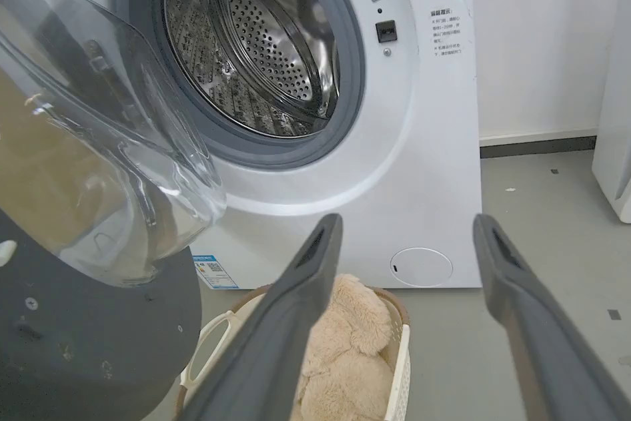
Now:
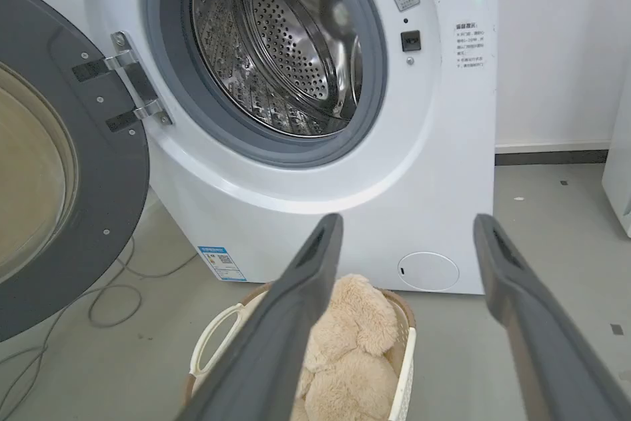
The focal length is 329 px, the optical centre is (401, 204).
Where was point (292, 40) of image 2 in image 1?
[272, 41]
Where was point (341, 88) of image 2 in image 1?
[325, 88]
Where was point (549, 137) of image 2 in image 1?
[537, 127]
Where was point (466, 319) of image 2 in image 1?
[462, 314]
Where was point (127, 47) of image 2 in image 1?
[100, 53]
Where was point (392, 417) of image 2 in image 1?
[388, 417]
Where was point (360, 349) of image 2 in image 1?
[354, 350]
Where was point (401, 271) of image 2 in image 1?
[394, 268]
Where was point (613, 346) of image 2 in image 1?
[610, 332]
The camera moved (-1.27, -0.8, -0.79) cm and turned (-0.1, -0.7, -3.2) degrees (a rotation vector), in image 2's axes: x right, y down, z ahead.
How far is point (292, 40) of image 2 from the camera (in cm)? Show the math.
Match in image 1: (272, 41)
Lens distortion: small
With the camera's turn undone = (272, 41) rotated by (0.1, 0.7, 3.2) degrees = (286, 34)
Disparity in x = 286 − 292 = -6 px, too small to triangulate
Depth by eye ≈ 75.7 cm
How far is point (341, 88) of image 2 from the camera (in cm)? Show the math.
Match in image 1: (325, 88)
Lens distortion: small
With the camera's turn undone = (325, 88) rotated by (0.1, 0.7, 3.2) degrees = (336, 84)
Disparity in x = 336 − 341 = -5 px, too small to triangulate
Depth by eye ≈ 83.3 cm
